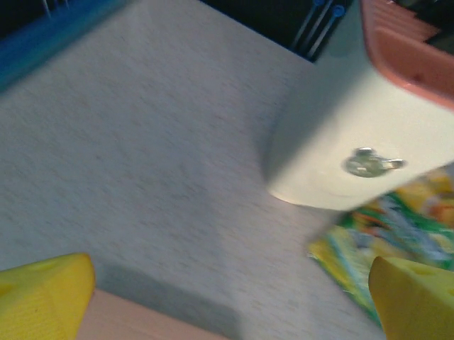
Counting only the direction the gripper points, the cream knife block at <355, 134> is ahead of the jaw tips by 6 in.
